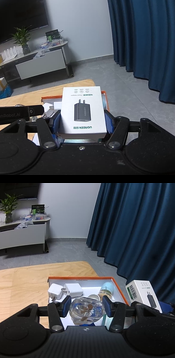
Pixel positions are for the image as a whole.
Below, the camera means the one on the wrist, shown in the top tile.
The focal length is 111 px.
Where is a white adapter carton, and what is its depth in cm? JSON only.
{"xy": [82, 111], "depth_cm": 13.1}
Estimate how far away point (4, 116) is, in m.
0.092
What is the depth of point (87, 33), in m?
1.573
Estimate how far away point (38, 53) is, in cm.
123.1
